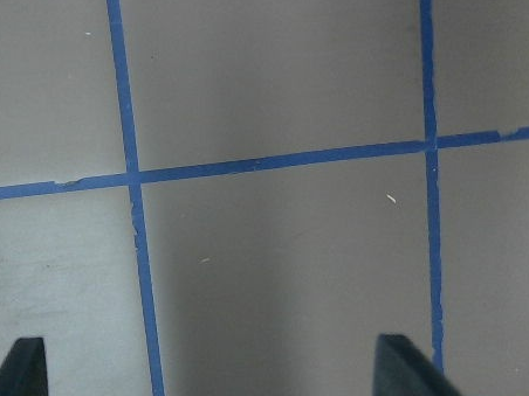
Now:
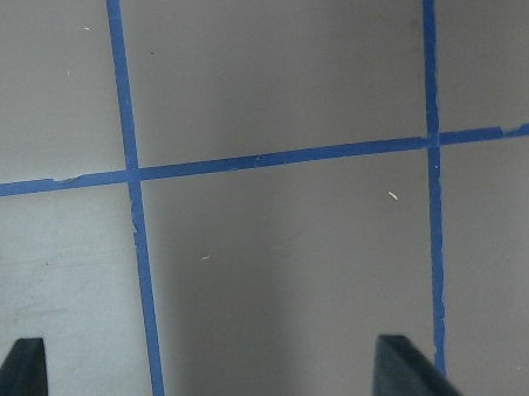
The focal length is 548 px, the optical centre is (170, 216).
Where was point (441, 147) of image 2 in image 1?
[439, 151]
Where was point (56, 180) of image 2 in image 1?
[58, 183]
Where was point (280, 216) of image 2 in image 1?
[279, 219]
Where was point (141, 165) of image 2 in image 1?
[141, 168]
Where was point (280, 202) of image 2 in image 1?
[279, 205]
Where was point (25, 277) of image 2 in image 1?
[26, 279]
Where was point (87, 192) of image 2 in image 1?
[88, 194]
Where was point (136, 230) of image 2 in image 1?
[136, 233]
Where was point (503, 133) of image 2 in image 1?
[501, 137]
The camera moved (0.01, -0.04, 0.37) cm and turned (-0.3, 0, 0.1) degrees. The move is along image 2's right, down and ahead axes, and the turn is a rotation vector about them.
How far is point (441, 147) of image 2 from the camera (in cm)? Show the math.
Same point in image 1: (439, 151)
Lens distortion: small
With the camera's turn undone = (439, 151) rotated by (0.3, 0, -0.1) degrees = (439, 148)
Shift in x = 439 - 441 = -2 px, too small to triangulate
Depth by eye ≈ 43.4 cm
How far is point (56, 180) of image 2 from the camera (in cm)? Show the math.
Same point in image 1: (58, 183)
Lens distortion: small
With the camera's turn undone = (58, 183) rotated by (0.3, 0, -0.1) degrees = (58, 180)
Shift in x = 58 - 56 = 2 px, too small to triangulate
Depth by eye ≈ 43.6 cm
